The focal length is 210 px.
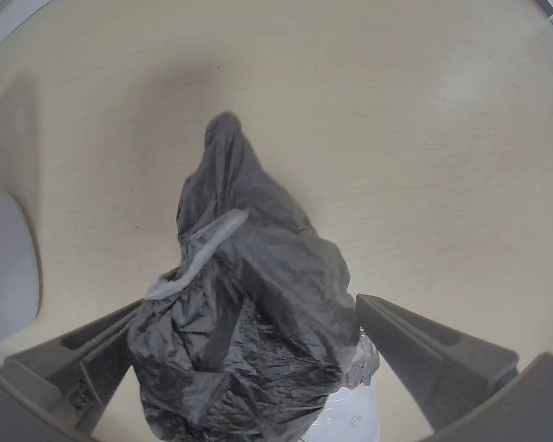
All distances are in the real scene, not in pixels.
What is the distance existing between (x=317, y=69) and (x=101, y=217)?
229mm

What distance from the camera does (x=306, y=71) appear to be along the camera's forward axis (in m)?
0.149

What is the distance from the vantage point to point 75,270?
0.142m

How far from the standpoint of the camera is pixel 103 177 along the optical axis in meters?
0.141

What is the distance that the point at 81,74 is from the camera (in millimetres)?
131

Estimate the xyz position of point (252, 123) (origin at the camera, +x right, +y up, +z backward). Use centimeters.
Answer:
(-1.7, 7.5, -14.8)

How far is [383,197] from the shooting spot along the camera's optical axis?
0.519 feet

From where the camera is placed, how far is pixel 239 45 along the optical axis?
0.470 ft

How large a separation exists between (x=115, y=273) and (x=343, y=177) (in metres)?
0.206

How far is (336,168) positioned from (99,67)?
26.1 centimetres

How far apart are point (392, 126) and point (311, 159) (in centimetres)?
8.2

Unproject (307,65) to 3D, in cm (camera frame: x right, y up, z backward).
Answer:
(3.0, 13.3, -14.9)

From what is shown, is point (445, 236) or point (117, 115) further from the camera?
point (445, 236)

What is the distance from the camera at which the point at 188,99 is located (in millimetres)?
143

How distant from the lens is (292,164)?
0.152 metres

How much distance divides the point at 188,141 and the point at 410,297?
229mm

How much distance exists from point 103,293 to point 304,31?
30.7 cm

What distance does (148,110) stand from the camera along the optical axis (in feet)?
0.463

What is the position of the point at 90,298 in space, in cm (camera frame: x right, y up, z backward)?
(-17.0, -7.8, -14.4)
